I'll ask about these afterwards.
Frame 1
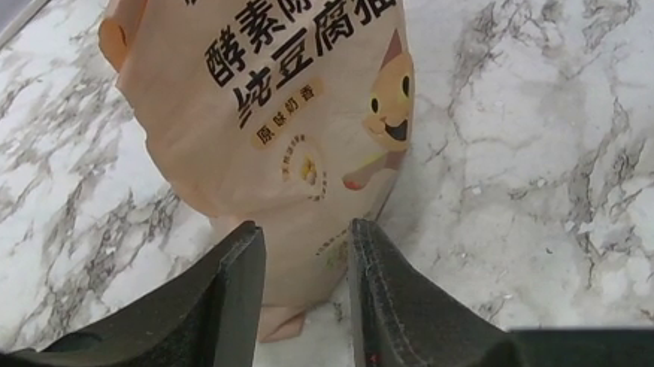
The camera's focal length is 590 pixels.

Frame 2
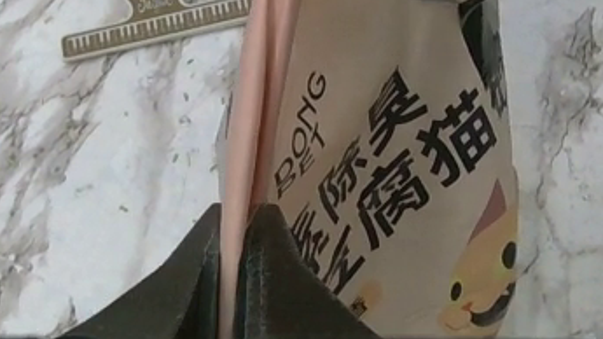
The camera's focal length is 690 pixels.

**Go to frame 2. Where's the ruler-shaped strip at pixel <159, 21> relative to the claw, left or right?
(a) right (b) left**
b

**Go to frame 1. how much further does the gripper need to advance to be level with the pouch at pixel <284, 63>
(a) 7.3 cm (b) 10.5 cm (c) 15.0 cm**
c

